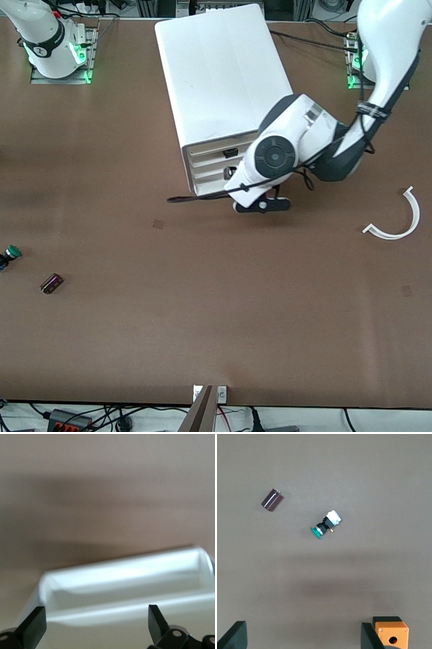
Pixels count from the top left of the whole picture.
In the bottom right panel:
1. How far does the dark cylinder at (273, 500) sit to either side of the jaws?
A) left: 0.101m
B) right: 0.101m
A
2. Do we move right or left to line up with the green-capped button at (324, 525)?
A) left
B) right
B
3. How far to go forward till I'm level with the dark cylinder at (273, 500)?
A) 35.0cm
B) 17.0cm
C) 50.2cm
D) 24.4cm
A
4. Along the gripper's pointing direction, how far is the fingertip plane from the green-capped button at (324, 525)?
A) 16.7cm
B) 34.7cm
B
